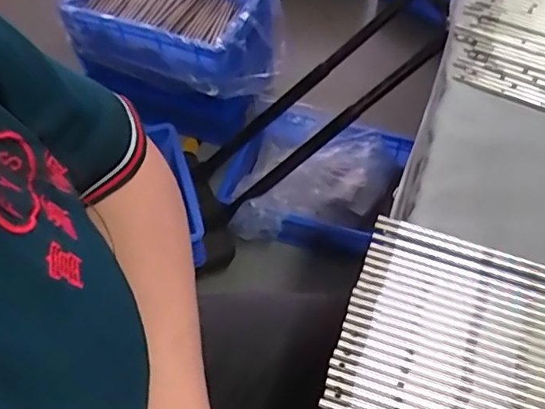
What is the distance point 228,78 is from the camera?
114.7 centimetres

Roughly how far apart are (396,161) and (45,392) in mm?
1095

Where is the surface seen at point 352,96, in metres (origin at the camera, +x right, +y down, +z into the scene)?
(0.196, -0.264, 1.358)

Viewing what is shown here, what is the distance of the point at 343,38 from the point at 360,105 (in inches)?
29.47

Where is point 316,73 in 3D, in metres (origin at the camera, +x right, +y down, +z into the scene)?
(0.089, -0.262, 1.108)

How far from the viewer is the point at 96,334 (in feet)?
0.811

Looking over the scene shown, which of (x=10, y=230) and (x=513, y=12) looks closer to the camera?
(x=10, y=230)

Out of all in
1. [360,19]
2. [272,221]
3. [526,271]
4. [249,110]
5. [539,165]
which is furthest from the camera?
[360,19]

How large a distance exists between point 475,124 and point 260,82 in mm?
825

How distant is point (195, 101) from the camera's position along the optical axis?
1.288 m

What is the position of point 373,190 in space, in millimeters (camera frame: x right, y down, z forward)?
(216, -31, 1184)

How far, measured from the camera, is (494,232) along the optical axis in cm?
37.5

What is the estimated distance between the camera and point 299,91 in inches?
44.00

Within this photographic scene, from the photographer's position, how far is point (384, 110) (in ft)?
3.950

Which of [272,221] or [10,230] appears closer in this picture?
[10,230]

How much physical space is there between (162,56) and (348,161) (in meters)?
0.454

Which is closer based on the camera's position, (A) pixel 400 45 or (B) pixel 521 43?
(B) pixel 521 43

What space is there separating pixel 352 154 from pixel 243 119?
10.29 inches

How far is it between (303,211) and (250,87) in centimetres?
28.4

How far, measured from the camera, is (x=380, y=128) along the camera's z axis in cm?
123.3

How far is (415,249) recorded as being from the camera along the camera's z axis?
377 mm

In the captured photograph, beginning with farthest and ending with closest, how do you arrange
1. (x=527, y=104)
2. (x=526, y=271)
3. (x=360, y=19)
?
(x=360, y=19) > (x=527, y=104) > (x=526, y=271)

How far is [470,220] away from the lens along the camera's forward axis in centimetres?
38.4
